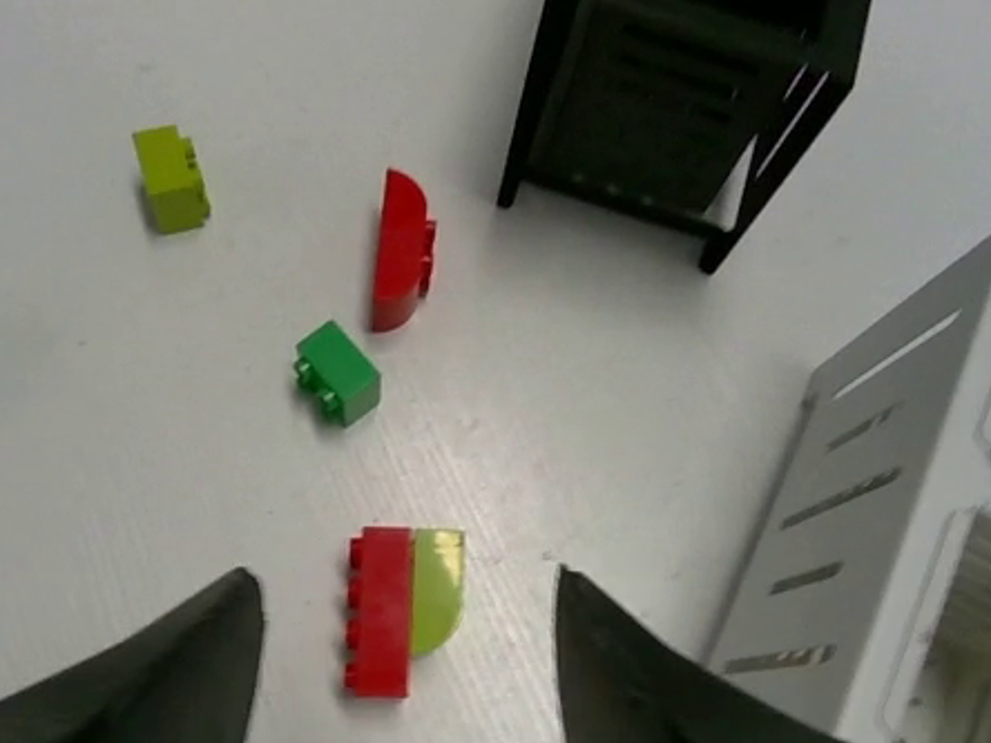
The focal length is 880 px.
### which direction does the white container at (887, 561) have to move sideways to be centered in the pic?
Left.

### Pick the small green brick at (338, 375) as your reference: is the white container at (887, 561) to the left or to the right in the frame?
Right.

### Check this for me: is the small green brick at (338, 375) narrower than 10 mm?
No.

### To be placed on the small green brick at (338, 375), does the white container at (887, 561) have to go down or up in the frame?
Up.

